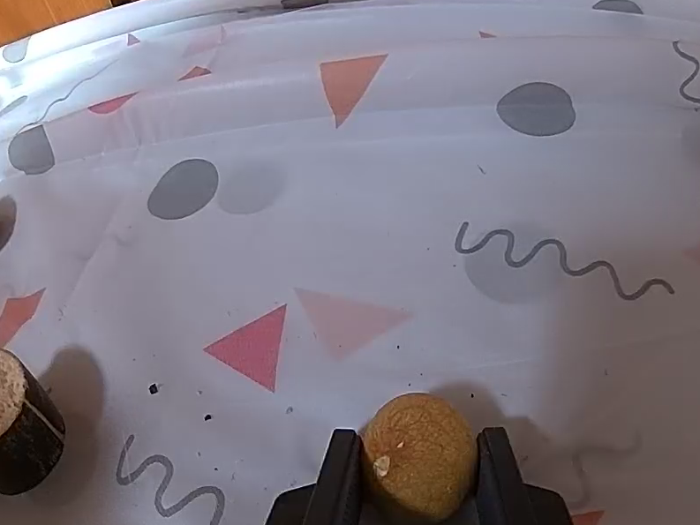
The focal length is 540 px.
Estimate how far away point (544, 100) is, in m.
0.20
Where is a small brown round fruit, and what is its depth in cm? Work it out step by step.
Location: (421, 459)
Opposite edges: (417, 520), (421, 393)
Span in pixels = √((421 - 417)² + (520 - 393)²) = 127 px
True span ≈ 2.7 cm
Distance = focal length × true span / span in pixels = 540 × 2.7 / 127 = 11.5 cm
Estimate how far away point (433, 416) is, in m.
0.11
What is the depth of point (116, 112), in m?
0.20
